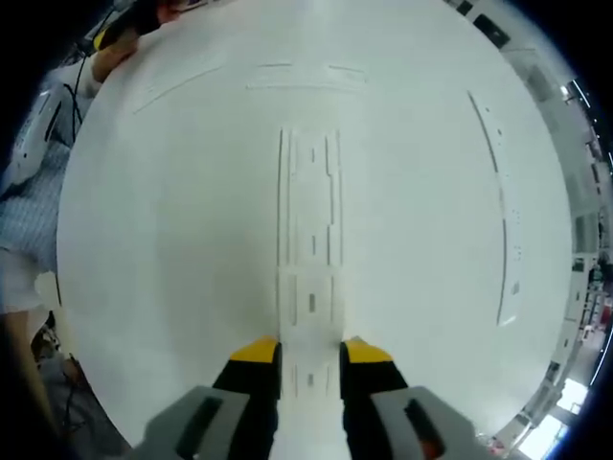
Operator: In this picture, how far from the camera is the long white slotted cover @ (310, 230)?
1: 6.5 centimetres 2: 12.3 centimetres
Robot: 2
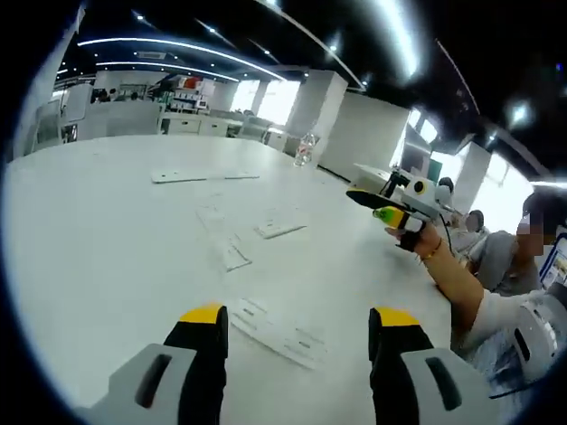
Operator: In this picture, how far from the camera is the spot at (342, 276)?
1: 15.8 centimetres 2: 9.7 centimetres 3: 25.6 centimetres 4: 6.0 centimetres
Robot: 3
